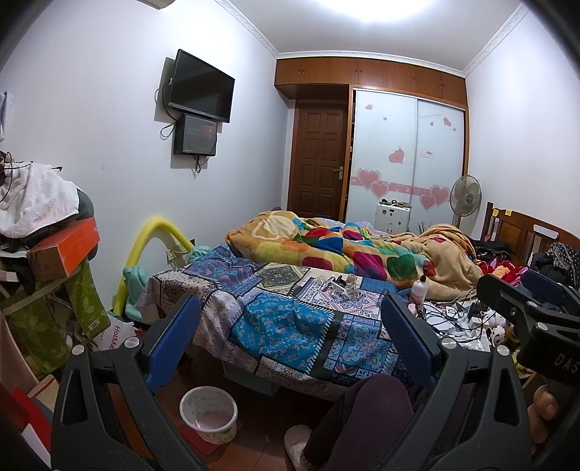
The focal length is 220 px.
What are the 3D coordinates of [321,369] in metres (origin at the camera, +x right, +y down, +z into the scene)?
(0.085, 0.365, 0.516)

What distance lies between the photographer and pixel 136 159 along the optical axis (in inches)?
40.12

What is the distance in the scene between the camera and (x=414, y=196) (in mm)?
2313

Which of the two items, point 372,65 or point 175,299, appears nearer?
point 175,299

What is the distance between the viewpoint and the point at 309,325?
59.4 cm

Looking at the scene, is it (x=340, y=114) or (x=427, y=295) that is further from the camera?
(x=340, y=114)

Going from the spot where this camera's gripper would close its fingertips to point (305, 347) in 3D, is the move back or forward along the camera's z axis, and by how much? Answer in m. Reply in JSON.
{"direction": "forward", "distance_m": 0.429}

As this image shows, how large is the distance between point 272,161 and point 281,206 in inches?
31.56

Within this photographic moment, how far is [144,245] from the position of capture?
118.4 cm

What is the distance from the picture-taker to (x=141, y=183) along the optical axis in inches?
43.28

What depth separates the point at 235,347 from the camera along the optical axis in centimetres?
57.8

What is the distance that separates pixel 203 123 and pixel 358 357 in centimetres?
166.1

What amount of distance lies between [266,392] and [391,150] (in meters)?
2.571

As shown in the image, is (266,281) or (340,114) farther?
(340,114)

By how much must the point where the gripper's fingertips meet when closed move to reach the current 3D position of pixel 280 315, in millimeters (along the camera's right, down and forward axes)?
(-27, 201, 490)

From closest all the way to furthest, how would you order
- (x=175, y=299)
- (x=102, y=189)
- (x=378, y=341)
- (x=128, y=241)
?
1. (x=378, y=341)
2. (x=175, y=299)
3. (x=102, y=189)
4. (x=128, y=241)

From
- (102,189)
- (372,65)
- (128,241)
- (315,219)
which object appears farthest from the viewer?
(372,65)

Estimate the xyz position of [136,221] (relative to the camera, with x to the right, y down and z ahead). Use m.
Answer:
(-0.928, -0.075, 1.109)

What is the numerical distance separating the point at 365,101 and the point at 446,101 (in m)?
1.057

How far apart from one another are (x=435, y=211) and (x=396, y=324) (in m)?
2.773

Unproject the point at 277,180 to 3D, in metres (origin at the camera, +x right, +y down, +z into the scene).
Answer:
(-0.188, -0.779, 3.158)

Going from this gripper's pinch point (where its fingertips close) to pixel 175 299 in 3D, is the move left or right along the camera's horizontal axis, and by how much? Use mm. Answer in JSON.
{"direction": "left", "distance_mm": 383}

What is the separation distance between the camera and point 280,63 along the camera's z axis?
2.361 m

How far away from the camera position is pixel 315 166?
10.413 feet

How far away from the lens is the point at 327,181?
3.158m

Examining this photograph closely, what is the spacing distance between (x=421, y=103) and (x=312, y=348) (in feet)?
9.250

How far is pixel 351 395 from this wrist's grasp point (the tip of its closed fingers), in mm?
391
